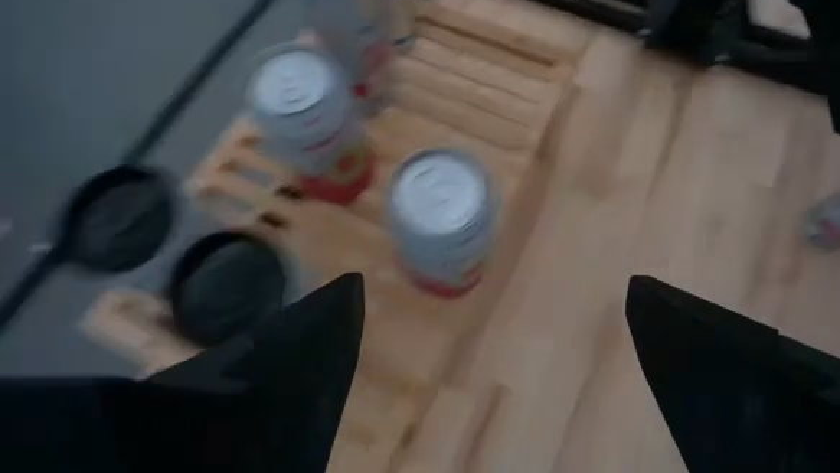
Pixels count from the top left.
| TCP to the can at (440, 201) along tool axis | 135 mm |
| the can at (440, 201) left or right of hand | Left |
